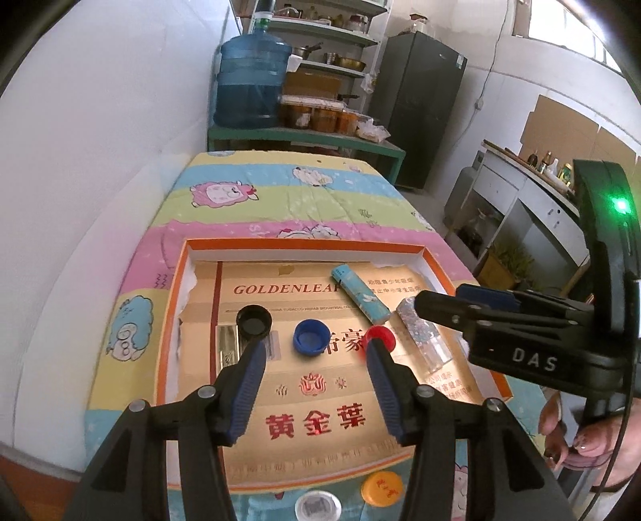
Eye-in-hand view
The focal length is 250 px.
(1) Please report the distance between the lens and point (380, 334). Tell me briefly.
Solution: Around 21.5 centimetres.
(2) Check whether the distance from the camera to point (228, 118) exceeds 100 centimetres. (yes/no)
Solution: no
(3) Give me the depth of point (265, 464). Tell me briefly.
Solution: Estimated at 13.2 centimetres.
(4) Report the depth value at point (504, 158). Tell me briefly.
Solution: That's 88.4 centimetres.
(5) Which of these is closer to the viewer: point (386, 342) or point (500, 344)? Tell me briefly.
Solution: The closer one is point (500, 344).
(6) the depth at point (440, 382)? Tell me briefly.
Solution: Approximately 20.2 centimetres.
